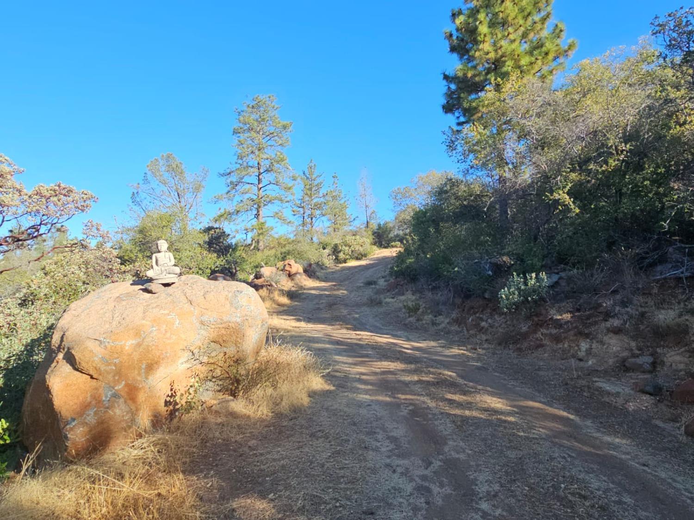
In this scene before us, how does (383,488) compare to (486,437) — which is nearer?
(383,488)

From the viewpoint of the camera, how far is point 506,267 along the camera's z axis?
33.7ft

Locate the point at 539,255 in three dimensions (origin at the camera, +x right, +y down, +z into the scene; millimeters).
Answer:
(5109, -123, 9328)

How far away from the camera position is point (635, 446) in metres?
3.88

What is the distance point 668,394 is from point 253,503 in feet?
17.9

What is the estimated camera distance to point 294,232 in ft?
107

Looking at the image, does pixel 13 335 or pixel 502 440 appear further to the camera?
pixel 13 335

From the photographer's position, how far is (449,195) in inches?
608

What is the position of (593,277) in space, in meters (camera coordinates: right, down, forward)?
(5.45, 0.39, 7.77)

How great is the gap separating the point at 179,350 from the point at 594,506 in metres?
4.94

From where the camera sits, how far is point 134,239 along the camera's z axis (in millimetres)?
15914

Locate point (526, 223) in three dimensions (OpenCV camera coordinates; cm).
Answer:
(551, -111, 1077)

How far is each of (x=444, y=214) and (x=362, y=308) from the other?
5.57 m

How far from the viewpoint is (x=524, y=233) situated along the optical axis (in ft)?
34.8

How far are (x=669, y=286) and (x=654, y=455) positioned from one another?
4348 millimetres

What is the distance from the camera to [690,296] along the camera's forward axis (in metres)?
6.14

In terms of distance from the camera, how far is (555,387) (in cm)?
572

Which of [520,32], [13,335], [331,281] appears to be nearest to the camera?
[13,335]

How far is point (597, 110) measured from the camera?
9.66m

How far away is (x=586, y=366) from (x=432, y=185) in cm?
3551

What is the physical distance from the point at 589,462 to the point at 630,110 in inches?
347

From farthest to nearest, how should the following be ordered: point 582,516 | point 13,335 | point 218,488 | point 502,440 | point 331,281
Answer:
1. point 331,281
2. point 13,335
3. point 502,440
4. point 218,488
5. point 582,516

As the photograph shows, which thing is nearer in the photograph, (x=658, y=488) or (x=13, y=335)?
(x=658, y=488)
